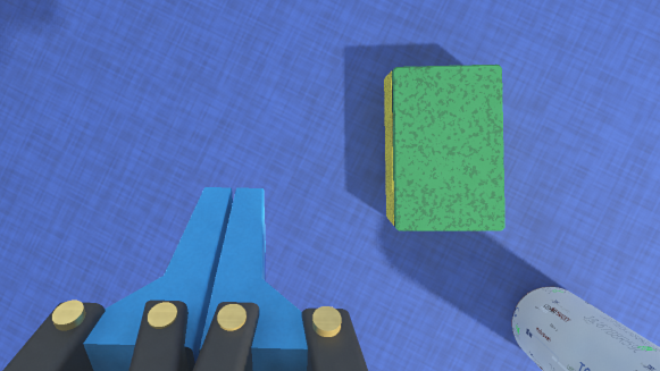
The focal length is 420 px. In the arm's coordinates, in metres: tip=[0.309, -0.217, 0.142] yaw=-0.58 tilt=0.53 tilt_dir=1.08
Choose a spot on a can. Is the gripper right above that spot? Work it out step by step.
Can: pixel (586, 351)
Spot straight below the gripper: (294, 165)
Error right in the picture ≈ 0.162 m
Error up in the picture ≈ -0.090 m
Picture right, in the arm's axes = (cos(yaw), sin(yaw)) = (cos(-0.58), sin(-0.58)) = (0.836, -0.548)
Picture up, in the arm's axes = (-sin(yaw), cos(yaw)) = (0.548, 0.836)
Move = error right * picture right + error up * picture up = 0.162 * (0.836, -0.548) + (-0.090) * (0.548, 0.836) = (0.086, -0.164) m
New position = tip + move = (0.309, -0.217) + (0.086, -0.164) = (0.395, -0.381) m
Length of the move = sqrt(0.086^2 + (-0.164)^2) = 0.185 m
Lined up (within 0.02 m)? 0.185 >= 0.02, so no
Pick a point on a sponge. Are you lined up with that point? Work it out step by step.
Sponge: pixel (444, 148)
Spot straight below the gripper: (294, 165)
Error right in the picture ≈ 0.097 m
Error up in the picture ≈ 0.016 m
Picture right, in the arm's axes = (cos(yaw), sin(yaw)) = (cos(-0.58), sin(-0.58)) = (0.836, -0.548)
Picture up, in the arm's axes = (-sin(yaw), cos(yaw)) = (0.548, 0.836)
Move = error right * picture right + error up * picture up = 0.097 * (0.836, -0.548) + 0.016 * (0.548, 0.836) = (0.090, -0.040) m
New position = tip + move = (0.309, -0.217) + (0.090, -0.040) = (0.399, -0.257) m
Length of the move = sqrt(0.090^2 + (-0.040)^2) = 0.098 m
Lined up (within 0.02 m)? 0.098 >= 0.02, so no
